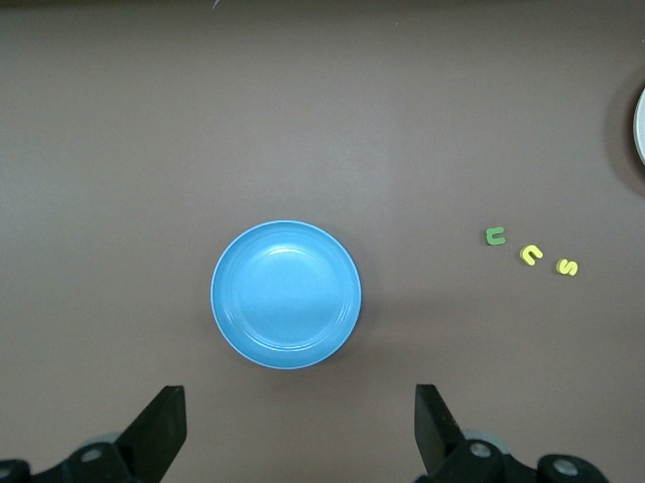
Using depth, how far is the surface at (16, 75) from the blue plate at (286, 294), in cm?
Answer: 47.5
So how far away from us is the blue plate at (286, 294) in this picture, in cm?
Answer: 52.9
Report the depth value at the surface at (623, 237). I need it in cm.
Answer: 52.7
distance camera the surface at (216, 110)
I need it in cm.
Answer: 52.8
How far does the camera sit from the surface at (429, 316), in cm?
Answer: 53.5
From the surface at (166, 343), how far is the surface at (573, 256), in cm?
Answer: 57.4
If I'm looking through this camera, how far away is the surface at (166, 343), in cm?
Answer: 54.2
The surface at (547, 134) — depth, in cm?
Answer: 52.3
